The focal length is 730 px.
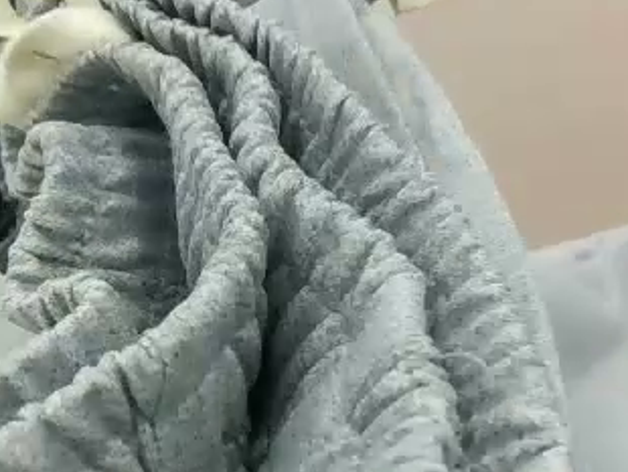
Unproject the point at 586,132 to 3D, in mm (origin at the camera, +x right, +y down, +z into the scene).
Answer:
(185, -72, 474)

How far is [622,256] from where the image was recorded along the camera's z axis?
1.275ft

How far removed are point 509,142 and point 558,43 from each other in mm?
125

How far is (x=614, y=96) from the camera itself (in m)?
0.487

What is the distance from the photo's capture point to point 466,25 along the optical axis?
652 millimetres

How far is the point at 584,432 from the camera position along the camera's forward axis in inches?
12.85

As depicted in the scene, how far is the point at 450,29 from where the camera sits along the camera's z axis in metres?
0.660

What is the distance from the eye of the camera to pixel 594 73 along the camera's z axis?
1.692 ft

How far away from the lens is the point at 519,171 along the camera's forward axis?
48.1 cm

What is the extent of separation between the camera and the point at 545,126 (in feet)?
1.639

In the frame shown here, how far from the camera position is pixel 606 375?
0.342m

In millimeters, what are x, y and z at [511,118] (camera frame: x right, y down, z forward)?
(145, -88, 524)

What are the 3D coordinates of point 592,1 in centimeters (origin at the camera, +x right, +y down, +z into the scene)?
(24.2, -20.5, 58.4)
